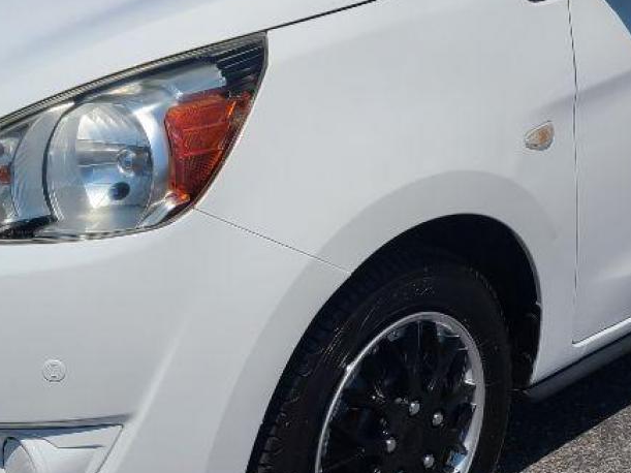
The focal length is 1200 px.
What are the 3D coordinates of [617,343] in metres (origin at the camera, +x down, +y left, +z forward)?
(0.23, -0.66, 2.67)

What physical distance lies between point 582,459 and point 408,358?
881 millimetres

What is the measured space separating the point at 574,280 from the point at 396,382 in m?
0.50

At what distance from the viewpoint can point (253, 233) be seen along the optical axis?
185 cm

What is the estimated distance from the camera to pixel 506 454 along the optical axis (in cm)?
291

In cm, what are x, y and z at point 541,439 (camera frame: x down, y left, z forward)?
(49, -55, 298)

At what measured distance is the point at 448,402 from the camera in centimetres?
231

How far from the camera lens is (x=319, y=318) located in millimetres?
2004

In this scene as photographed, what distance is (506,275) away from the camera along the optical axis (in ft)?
7.91

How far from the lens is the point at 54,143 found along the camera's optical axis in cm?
182

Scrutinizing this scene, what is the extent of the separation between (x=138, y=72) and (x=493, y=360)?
0.94 m

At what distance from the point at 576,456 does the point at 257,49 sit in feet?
4.81

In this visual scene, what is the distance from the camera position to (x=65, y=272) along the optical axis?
175 cm

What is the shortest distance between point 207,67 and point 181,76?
4cm

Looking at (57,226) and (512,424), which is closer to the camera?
(57,226)

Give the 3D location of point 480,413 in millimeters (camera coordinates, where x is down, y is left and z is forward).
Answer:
(346, -324, 2385)

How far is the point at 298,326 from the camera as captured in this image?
6.32 ft

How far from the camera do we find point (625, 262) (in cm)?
257

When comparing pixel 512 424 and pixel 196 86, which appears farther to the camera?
pixel 512 424

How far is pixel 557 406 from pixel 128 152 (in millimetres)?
1724
